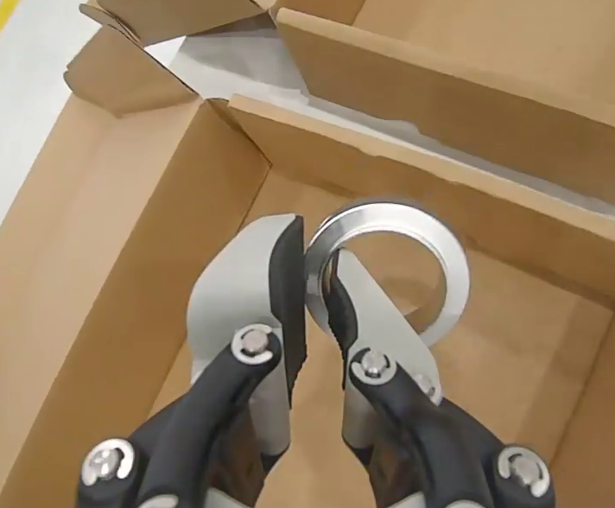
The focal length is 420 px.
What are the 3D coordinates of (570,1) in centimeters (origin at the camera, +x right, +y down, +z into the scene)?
(15.4, -14.8, 23.1)

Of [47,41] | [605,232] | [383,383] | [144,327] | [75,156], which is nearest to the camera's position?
[383,383]

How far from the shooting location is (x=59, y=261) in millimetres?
292

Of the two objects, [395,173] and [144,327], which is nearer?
[395,173]

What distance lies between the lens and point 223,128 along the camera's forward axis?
0.218 meters

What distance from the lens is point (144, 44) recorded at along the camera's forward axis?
0.349 meters

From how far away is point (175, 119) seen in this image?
0.732ft

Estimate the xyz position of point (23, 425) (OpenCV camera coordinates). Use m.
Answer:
(-0.143, 0.086, 0.203)

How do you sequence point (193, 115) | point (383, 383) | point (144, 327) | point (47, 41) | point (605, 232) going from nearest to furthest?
point (383, 383), point (605, 232), point (193, 115), point (144, 327), point (47, 41)

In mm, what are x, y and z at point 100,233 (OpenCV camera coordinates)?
(-119, -12, 238)

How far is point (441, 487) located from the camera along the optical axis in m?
0.061

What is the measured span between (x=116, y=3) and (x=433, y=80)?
0.243 metres

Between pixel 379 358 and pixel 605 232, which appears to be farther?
pixel 605 232

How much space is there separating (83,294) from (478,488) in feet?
0.693

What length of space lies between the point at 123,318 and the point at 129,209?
2.23 inches

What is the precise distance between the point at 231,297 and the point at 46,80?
1581 mm

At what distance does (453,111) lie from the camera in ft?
0.651

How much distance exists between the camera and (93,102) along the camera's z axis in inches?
14.67

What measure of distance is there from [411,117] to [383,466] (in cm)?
18.9

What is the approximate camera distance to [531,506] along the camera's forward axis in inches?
2.53

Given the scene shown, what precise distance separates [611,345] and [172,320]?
0.226 meters

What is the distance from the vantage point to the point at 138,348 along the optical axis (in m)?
0.229

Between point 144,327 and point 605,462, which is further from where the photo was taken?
point 144,327
